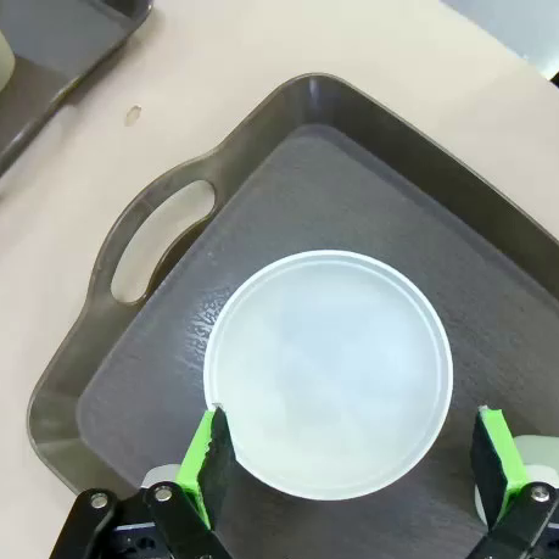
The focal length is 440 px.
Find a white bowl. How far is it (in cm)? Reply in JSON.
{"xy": [329, 364], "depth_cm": 23.4}
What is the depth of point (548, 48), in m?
1.321
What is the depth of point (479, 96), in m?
0.297
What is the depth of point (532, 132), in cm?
29.9
